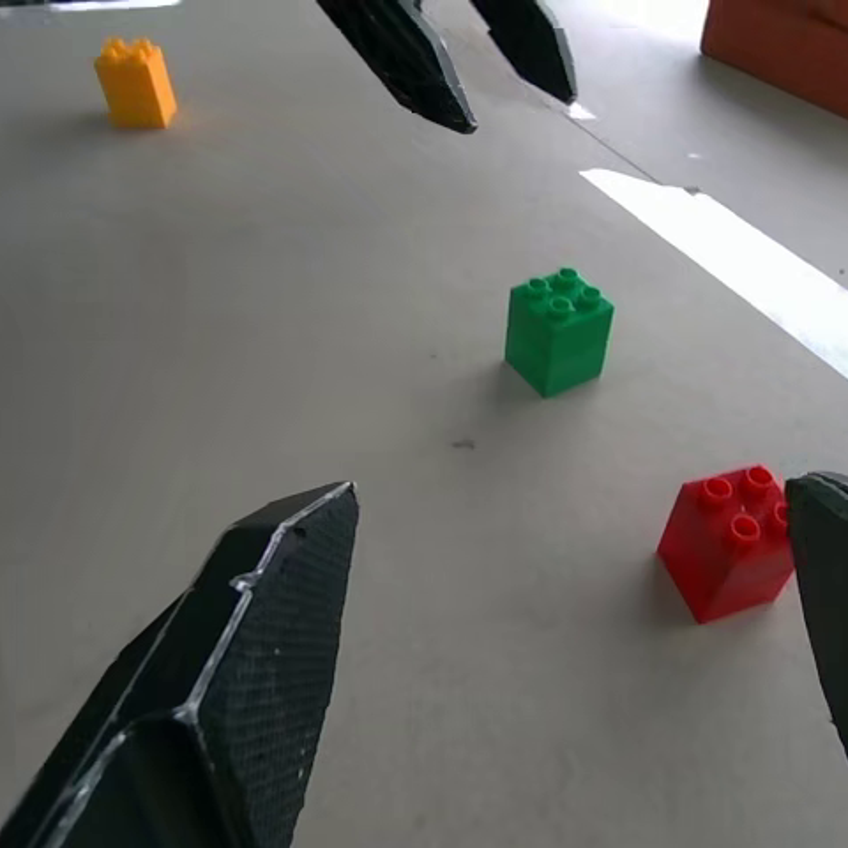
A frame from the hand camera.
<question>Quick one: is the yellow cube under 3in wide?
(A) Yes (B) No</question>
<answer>A</answer>
